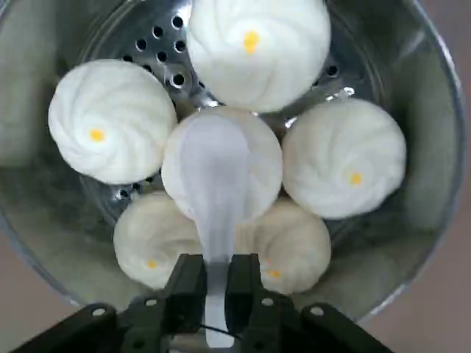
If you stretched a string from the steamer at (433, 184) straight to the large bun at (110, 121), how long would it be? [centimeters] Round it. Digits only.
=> 18
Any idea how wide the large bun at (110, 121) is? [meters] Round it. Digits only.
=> 0.07
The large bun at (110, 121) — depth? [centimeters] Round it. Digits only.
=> 16
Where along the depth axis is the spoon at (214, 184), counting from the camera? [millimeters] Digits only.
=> 141
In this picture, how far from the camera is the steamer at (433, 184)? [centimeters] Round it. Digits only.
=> 15
